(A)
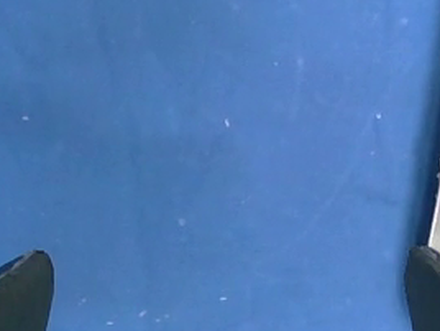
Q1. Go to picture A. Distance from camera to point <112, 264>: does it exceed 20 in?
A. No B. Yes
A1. A

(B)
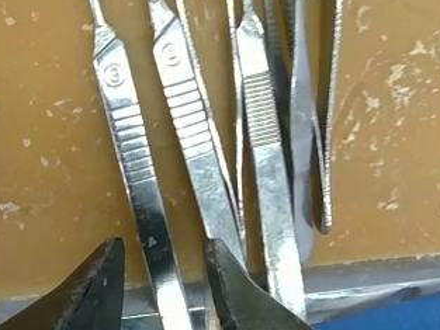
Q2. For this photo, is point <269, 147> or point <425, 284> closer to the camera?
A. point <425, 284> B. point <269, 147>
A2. B

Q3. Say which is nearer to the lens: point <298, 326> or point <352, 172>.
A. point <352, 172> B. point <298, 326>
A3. B

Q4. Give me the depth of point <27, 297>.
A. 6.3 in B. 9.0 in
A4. A

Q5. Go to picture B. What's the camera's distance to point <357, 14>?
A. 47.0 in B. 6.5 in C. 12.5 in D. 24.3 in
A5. B

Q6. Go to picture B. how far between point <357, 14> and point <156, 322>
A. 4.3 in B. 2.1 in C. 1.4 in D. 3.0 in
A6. A

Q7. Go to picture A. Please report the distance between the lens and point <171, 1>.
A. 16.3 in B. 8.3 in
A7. B

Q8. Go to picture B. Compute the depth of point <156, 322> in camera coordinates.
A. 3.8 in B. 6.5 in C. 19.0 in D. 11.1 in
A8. B

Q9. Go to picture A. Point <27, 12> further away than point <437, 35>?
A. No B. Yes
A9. A

